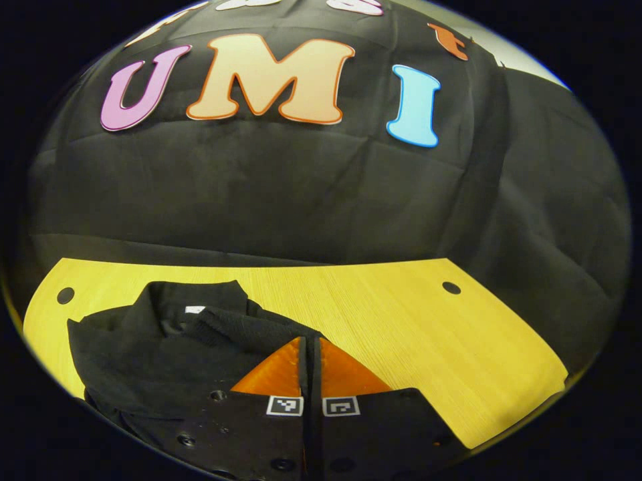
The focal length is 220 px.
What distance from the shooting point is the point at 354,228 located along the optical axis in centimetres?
49.0

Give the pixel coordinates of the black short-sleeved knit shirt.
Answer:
(154,361)

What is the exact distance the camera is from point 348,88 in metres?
0.338

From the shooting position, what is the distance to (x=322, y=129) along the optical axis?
385mm

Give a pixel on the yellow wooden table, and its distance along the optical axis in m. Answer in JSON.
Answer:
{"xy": [420, 335], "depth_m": 0.291}

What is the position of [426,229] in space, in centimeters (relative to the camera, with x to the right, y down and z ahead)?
(28.6, -3.4, 52.0)

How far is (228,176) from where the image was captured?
409mm

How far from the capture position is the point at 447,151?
435 millimetres

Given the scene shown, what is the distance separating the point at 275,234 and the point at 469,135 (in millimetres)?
625

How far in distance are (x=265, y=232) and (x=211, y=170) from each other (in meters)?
0.205

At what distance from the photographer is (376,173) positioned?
43.9 cm

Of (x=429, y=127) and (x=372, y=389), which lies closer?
(x=372, y=389)

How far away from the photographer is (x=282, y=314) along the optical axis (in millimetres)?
293

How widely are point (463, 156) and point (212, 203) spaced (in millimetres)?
663

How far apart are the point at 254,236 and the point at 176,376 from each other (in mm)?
378

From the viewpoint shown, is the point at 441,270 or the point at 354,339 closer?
the point at 354,339

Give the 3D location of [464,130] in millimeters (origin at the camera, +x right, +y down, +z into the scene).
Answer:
(403, -348, 410)

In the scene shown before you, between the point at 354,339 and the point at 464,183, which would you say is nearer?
the point at 354,339

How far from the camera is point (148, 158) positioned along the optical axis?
13.56 inches
